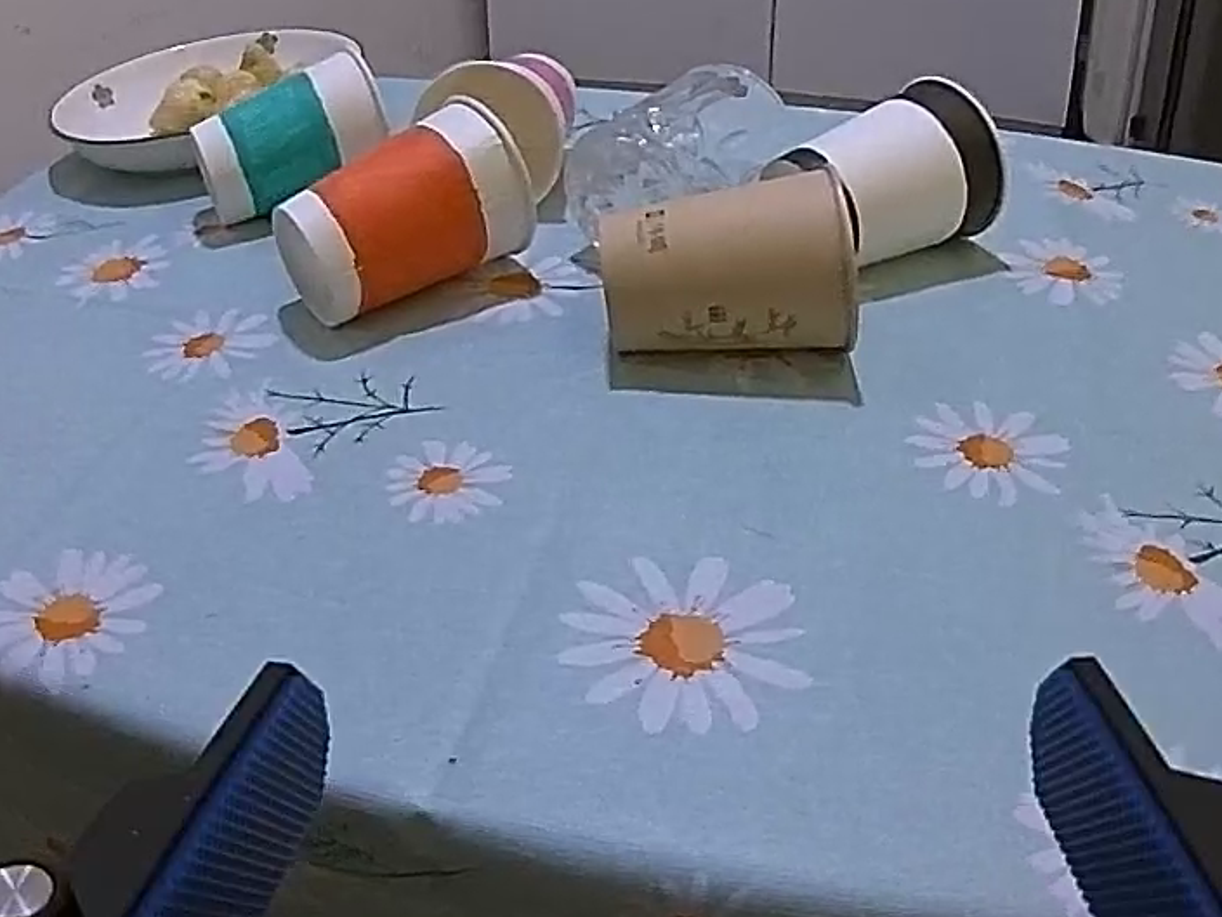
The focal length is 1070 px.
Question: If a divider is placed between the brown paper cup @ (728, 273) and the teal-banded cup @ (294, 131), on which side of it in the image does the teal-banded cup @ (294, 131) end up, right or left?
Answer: left

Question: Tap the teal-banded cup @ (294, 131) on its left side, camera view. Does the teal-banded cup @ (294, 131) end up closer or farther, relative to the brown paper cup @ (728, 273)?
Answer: closer

